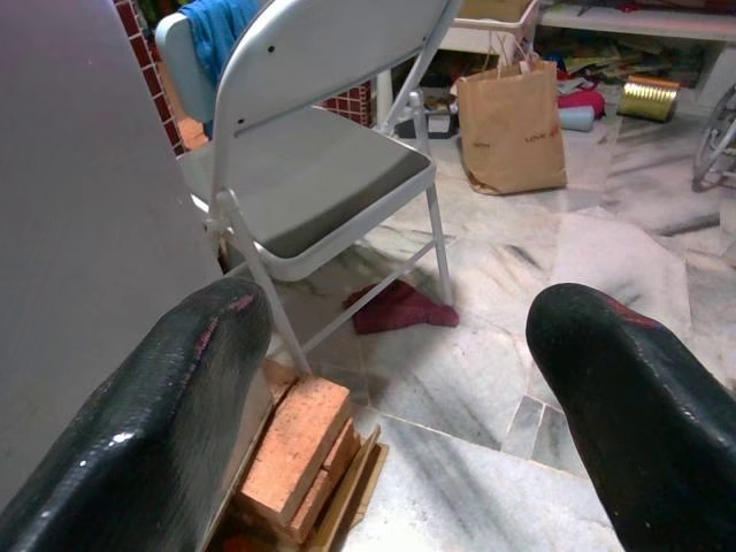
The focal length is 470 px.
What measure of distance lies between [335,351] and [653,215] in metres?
0.944

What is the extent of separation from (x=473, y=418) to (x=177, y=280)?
24.99 inches

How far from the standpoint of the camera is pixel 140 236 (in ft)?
1.259

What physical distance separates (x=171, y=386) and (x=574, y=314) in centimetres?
7.1

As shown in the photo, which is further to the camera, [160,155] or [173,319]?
[160,155]

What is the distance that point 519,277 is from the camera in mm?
1117

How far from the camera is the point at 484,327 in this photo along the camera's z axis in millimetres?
1018

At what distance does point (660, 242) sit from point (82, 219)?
127.8 centimetres

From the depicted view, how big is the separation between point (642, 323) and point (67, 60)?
35.9 centimetres

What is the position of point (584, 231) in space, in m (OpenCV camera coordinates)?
(0.563, -0.116, 1.226)

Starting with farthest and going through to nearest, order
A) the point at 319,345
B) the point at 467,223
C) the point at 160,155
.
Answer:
the point at 467,223 > the point at 319,345 > the point at 160,155

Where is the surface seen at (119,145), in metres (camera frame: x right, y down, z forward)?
(-0.188, -0.098, 0.348)

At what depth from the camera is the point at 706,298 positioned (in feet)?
3.454

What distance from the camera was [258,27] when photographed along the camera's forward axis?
43.9 cm

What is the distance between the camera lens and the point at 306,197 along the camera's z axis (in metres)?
0.730

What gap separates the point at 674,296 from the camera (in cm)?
105.8

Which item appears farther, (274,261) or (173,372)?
(274,261)

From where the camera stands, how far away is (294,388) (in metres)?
0.728

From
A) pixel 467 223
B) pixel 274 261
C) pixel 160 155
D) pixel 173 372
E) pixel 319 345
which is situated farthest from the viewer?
pixel 467 223

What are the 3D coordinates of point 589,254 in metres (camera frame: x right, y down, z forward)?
(0.547, -0.053, 1.166)

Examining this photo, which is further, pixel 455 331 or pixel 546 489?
pixel 455 331

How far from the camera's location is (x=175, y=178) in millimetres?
409

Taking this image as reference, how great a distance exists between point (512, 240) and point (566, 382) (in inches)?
46.23
